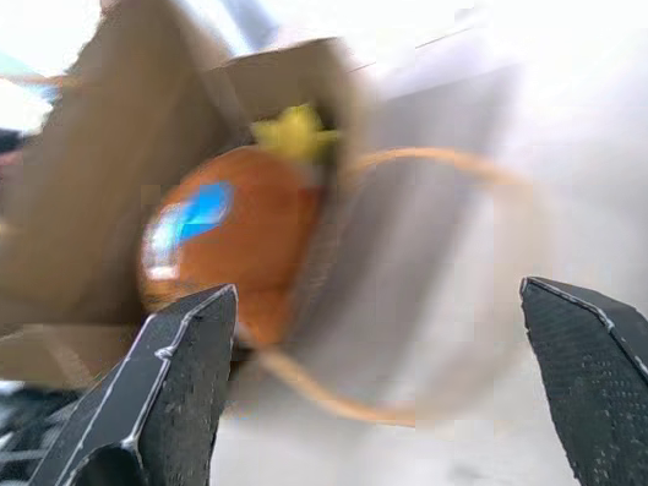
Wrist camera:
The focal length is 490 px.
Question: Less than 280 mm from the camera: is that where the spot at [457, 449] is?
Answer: Yes.

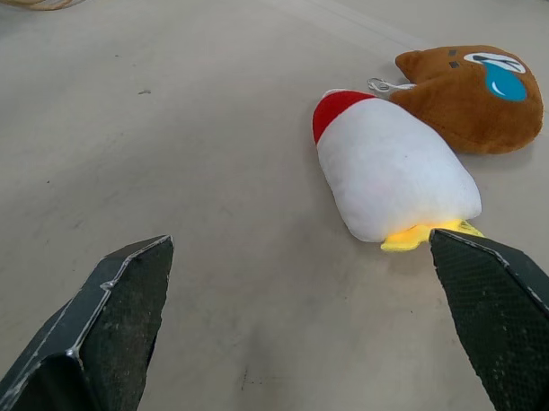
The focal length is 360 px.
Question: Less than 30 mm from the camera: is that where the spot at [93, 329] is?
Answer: No.

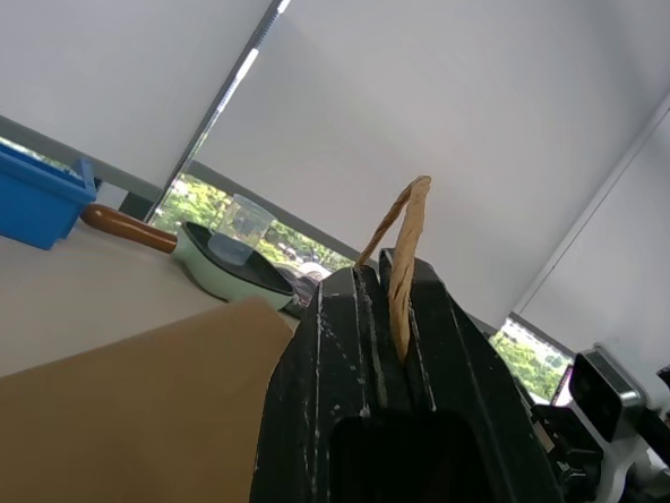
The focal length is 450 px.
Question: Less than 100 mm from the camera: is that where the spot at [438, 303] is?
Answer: Yes.

